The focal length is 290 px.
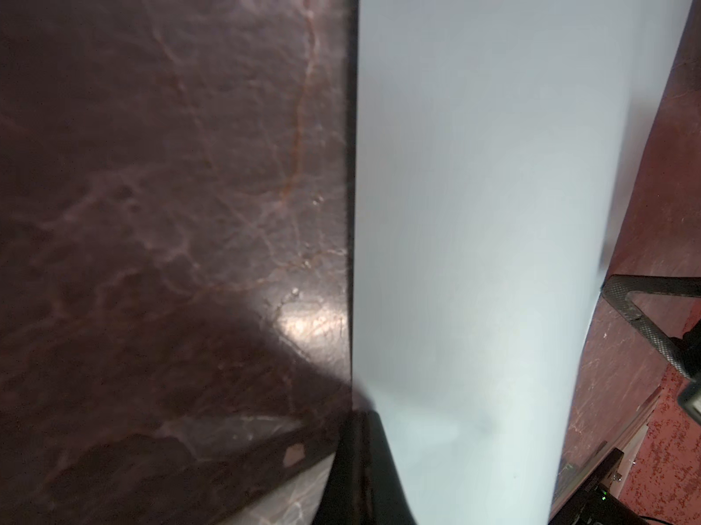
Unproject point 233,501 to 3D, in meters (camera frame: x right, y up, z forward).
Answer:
(-0.031, -0.060, 0.081)

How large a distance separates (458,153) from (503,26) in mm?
29

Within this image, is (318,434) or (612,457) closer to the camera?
(318,434)

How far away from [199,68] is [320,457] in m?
0.100

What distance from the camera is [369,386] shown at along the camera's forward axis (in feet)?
0.313

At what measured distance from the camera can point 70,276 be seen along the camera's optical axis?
51mm

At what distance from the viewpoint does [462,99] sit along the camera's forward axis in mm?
71

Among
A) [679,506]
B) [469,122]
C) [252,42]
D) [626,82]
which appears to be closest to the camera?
[252,42]

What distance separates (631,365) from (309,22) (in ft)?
1.425

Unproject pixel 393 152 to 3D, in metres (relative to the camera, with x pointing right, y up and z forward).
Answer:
(0.011, 0.025, 0.072)

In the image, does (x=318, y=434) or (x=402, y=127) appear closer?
(x=402, y=127)

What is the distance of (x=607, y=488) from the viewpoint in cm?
34.8

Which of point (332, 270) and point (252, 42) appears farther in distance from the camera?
point (332, 270)

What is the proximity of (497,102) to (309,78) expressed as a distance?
1.94 inches

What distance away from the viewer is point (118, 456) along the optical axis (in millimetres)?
63

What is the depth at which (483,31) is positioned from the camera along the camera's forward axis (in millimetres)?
68

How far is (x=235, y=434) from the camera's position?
0.076 meters

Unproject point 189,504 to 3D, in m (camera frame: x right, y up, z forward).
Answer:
(-0.039, -0.056, 0.074)

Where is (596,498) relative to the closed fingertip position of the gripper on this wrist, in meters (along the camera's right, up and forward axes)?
(0.285, -0.210, 0.240)

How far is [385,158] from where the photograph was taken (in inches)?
2.83

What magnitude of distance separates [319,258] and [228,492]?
0.063m

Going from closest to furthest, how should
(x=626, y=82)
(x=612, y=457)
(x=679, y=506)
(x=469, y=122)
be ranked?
(x=469, y=122)
(x=626, y=82)
(x=612, y=457)
(x=679, y=506)

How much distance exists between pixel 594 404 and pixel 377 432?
0.971ft

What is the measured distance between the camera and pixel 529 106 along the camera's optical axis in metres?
0.081

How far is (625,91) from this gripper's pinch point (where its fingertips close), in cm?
15.0

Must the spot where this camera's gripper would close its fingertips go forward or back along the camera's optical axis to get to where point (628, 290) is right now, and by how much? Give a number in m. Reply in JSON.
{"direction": "forward", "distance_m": 0.070}

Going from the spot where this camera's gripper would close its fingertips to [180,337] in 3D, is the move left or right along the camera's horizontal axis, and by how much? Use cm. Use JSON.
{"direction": "left", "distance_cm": 3.9}
